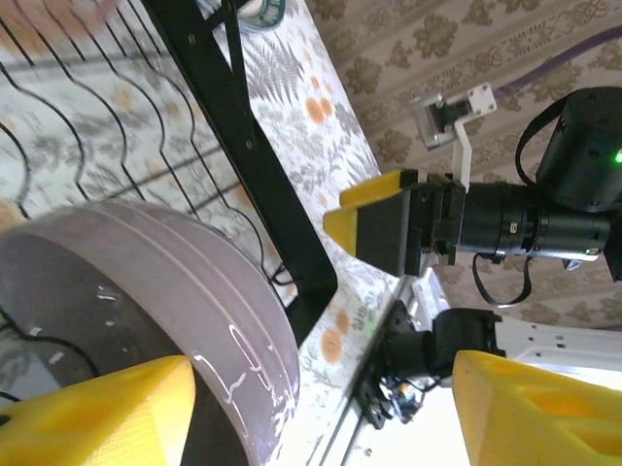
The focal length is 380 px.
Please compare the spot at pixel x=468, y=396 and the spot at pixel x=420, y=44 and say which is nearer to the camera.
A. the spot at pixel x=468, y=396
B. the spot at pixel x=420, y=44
A. the spot at pixel x=468, y=396
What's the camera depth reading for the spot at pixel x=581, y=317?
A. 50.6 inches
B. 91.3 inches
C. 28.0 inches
C. 28.0 inches
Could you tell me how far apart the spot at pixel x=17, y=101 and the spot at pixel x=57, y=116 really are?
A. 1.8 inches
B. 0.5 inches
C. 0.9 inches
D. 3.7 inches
C. 0.9 inches
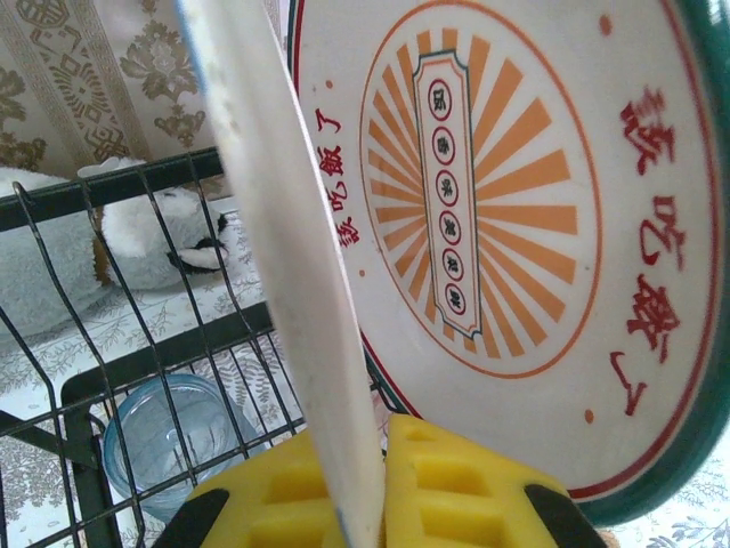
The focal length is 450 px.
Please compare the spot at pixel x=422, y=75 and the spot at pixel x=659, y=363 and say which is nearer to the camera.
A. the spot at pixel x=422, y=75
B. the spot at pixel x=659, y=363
B. the spot at pixel x=659, y=363
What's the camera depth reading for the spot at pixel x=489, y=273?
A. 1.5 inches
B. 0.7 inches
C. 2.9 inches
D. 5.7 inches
D. 5.7 inches
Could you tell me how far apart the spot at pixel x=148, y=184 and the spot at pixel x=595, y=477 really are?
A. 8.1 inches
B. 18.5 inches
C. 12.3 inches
A. 8.1 inches
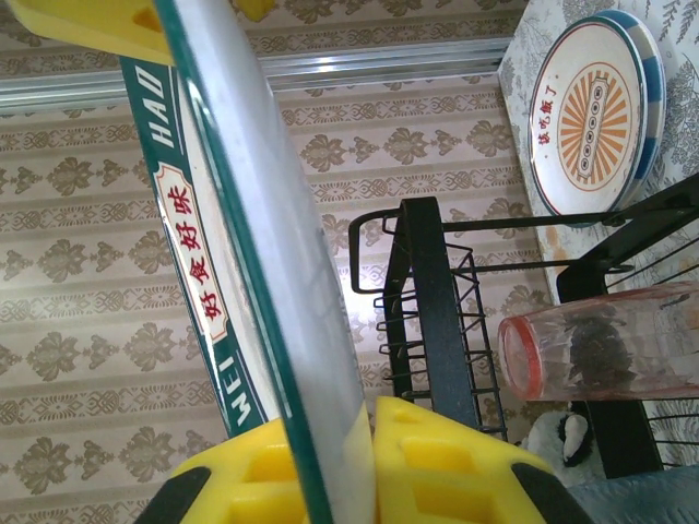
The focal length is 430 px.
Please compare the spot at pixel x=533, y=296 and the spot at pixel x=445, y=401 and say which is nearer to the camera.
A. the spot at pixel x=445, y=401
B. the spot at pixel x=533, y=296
A. the spot at pixel x=445, y=401
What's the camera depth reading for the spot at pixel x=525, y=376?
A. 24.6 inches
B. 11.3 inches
B. 11.3 inches
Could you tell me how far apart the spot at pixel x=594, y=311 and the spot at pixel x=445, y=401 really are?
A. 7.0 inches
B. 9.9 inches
A. 7.0 inches
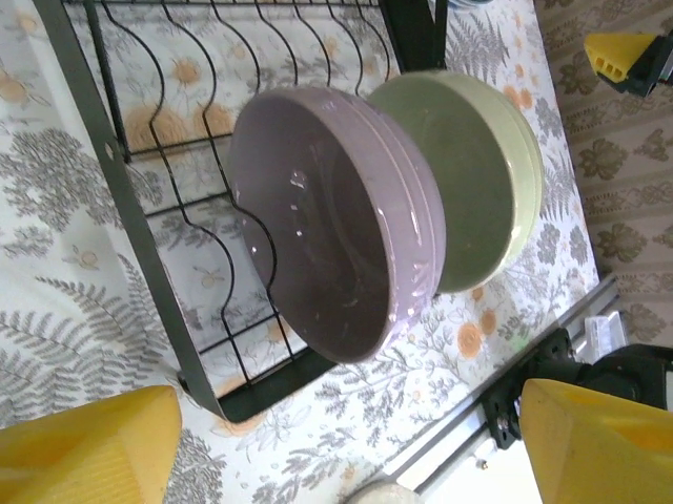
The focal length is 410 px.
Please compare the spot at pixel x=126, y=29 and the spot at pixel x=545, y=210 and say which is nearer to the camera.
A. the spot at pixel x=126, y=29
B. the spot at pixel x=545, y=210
A. the spot at pixel x=126, y=29
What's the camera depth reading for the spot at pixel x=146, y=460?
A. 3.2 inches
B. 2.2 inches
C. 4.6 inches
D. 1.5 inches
A. 3.2 inches
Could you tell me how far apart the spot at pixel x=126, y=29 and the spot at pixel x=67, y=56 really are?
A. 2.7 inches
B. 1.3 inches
A. 2.7 inches
